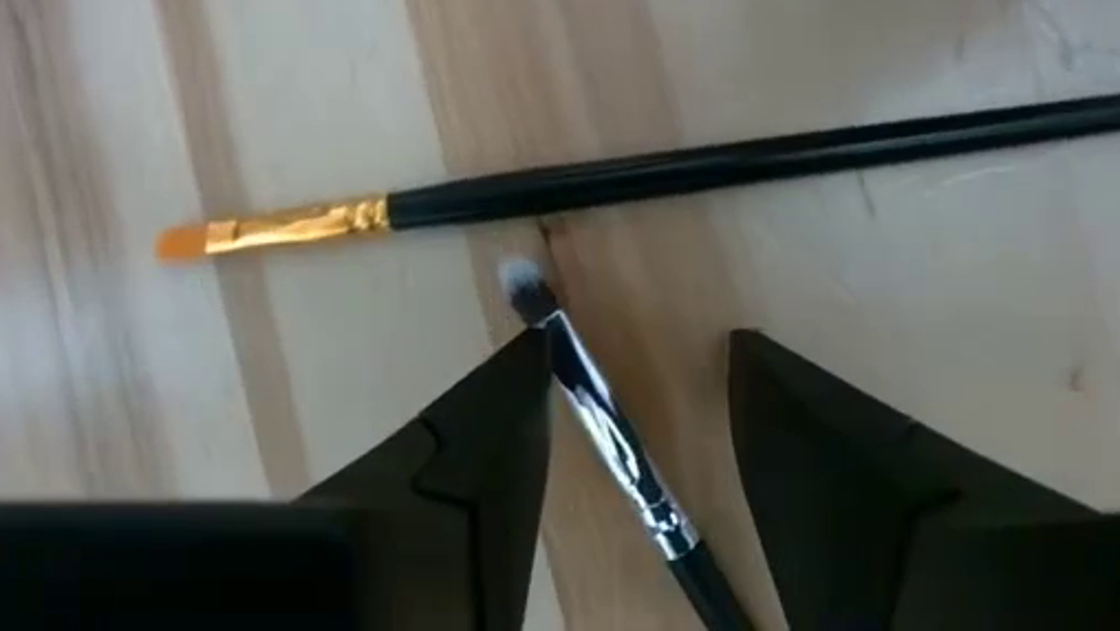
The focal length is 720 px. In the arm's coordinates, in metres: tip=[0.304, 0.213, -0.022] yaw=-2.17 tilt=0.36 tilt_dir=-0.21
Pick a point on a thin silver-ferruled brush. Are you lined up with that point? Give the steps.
Thin silver-ferruled brush: at (596, 415)
Going straight down, the gripper lands at: (642, 358)
Error right in the picture ≈ -0.006 m
Error up in the picture ≈ -0.007 m
Picture right, in the arm's axes = (cos(yaw), sin(yaw)) = (cos(-2.17), sin(-2.17)) = (-0.564, -0.826)
Picture up, in the arm's axes = (-sin(yaw), cos(yaw)) = (0.826, -0.564)
Move = error right × picture right + error up × picture up = -0.006 × (-0.564, -0.826) + (-0.007) × (0.826, -0.564) = (-0.002, 0.009) m
Goal = tip + move = (0.304, 0.213) + (-0.002, 0.009) = (0.302, 0.222) m
Distance to move = √((-0.002)² + 0.009²) = 0.009 m
Lined up (within 0.02 m)? 0.009 < 0.02, so yes
